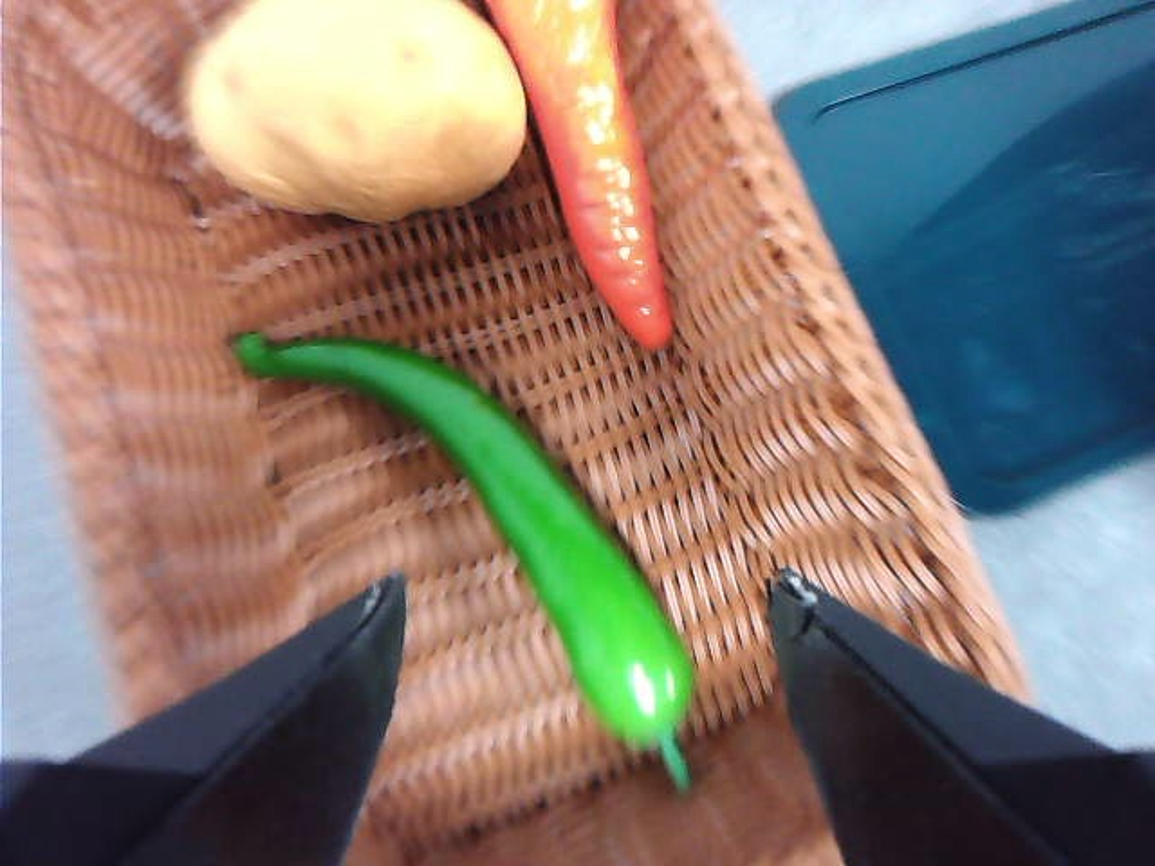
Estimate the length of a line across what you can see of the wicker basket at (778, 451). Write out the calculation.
Real size ≈ 21.2 cm
Opposite edges: (55, 433), (919, 433)
Apparent size = 919 - 55 = 864 px
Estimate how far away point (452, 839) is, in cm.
22.7
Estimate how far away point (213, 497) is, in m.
0.217
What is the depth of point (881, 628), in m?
0.107
